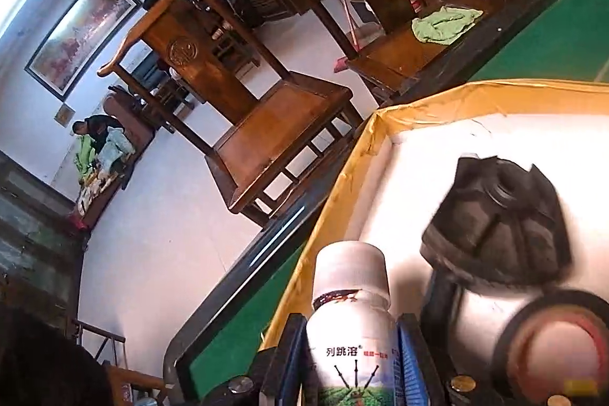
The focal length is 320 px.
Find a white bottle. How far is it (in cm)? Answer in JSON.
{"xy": [352, 404], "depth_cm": 8.8}
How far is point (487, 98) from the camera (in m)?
0.14
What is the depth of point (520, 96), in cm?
13.4
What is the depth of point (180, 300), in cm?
161.3
